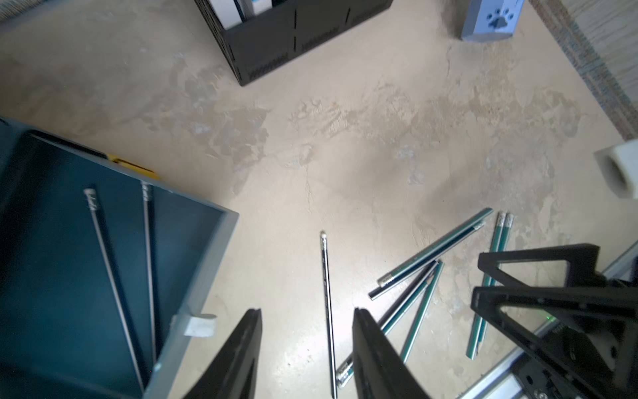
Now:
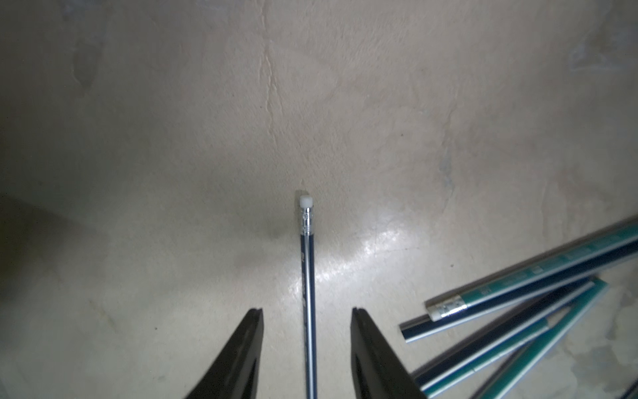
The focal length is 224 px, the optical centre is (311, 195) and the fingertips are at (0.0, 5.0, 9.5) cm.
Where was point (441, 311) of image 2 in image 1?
[384, 282]
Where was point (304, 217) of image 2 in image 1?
[323, 241]
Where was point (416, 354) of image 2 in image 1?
[378, 307]
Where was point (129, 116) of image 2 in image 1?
[252, 205]
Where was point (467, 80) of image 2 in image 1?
[376, 190]
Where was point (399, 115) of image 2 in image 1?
[355, 201]
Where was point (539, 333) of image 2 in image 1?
[424, 288]
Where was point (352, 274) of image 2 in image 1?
[344, 268]
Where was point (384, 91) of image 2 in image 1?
[348, 194]
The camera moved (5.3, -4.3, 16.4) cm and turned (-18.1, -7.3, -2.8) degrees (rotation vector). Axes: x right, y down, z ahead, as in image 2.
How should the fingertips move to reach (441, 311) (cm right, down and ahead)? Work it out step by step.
Same point in image 1: (384, 282)
Lens distortion: small
Corrected for the turn = (384, 282) rotated by (18.1, 7.3, 2.8) degrees = (408, 213)
Shift in y = 213 − 311 = -98 px
Pixels from centre = 213 − 195 = 18 px
Depth = (focal length × move down − pixels from centre × move ahead) ÷ shift = (224 × (-4.3) − 18 × 16.4) ÷ (-98) = (-963.2 − 295.2) ÷ (-98) = -1258.4 ÷ (-98) = 12.8 cm
Right of the camera ≈ 7.4 cm
Down from the camera ≈ 6.3 cm
From the fingertips = (right, down, depth) − fingertips = (7.4, 6.3, 12.8) − (0.0, 5.0, 9.5) = (7.4, 1.3, 3.3) cm
Between the fingers? no
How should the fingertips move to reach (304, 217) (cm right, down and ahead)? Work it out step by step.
Same point in image 1: (323, 241)
Lens distortion: small
Corrected for the turn = (323, 241) rotated by (18.1, 7.3, 2.8) degrees = (351, 171)
Shift in x = 351 − 304 = 47 px
Pixels from centre = 351 − 311 = 40 px
Depth = (focal length × move right − pixels from centre × move ahead) ÷ shift = (224 × 5.3 − 40 × 16.4) ÷ 47 = (1187.2 − 656) ÷ 47 = 531.2 ÷ 47 = 11.3 cm
Right of the camera = (x − centre x) × depth ÷ focal length = (304 − 311) × 11.3 ÷ 224 = -0.4 cm
Down from the camera = (y − centre y) × depth ÷ focal length = (217 − 195) × 11.3 ÷ 224 = 1.1 cm
From the fingertips = (right, down, depth) − fingertips = (-0.4, 1.1, 11.3) − (0.0, 5.0, 9.5) = (-0.4, -3.9, 1.8) cm
Between the fingers? no
